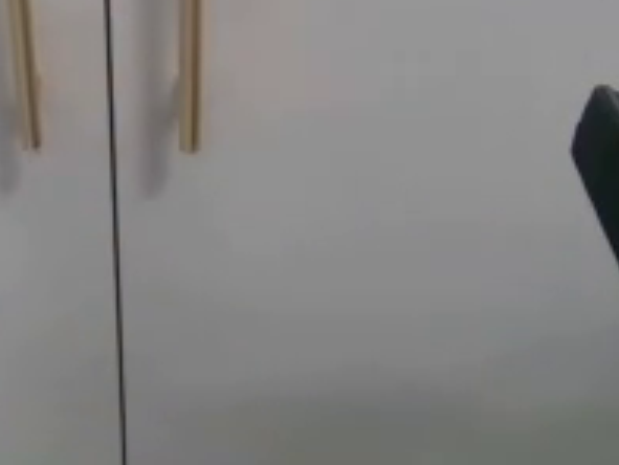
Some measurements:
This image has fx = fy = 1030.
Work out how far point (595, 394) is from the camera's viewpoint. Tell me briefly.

Point (595, 394) has a depth from the camera of 67.5 centimetres.

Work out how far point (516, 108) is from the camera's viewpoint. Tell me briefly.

Point (516, 108) has a depth from the camera of 53.5 centimetres.

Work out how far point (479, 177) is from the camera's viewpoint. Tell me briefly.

Point (479, 177) has a depth from the camera of 55.8 centimetres.

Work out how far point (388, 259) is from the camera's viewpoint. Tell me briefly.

Point (388, 259) has a depth from the camera of 58.6 centimetres.

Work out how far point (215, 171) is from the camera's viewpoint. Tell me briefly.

Point (215, 171) has a depth from the camera of 53.4 centimetres.

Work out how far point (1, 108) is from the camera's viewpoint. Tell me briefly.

Point (1, 108) has a depth from the camera of 49.1 centimetres.

